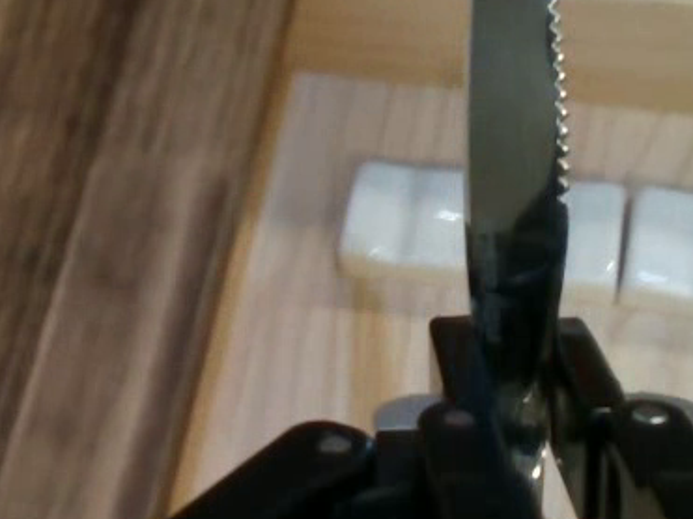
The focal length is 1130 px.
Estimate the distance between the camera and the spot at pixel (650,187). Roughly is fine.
Around 43cm.
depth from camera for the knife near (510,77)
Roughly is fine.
The depth is 15cm.
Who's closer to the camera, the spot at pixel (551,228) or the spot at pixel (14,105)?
Should be the spot at pixel (551,228).
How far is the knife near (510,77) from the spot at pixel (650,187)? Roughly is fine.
Around 30cm.
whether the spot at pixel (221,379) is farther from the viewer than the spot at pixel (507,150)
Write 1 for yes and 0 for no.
1
